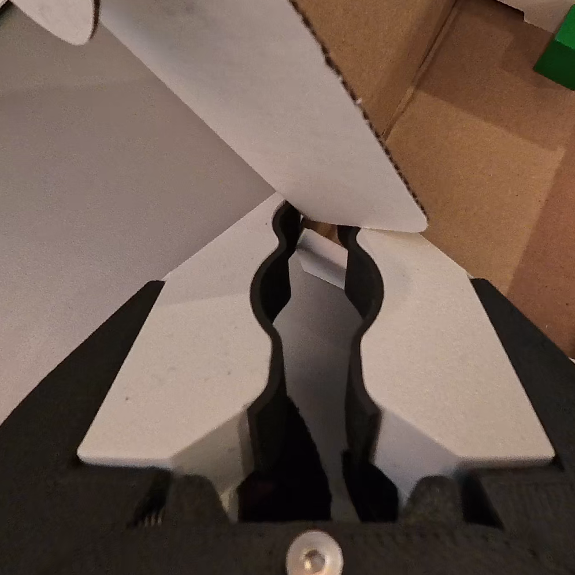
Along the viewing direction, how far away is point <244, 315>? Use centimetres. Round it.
About 9 centimetres

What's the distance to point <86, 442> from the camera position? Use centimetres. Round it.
About 7 centimetres

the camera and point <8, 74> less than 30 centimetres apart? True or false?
True

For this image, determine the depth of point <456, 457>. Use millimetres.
About 64 millimetres

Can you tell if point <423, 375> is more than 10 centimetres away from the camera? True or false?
False

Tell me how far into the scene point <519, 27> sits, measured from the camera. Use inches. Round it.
About 7 inches

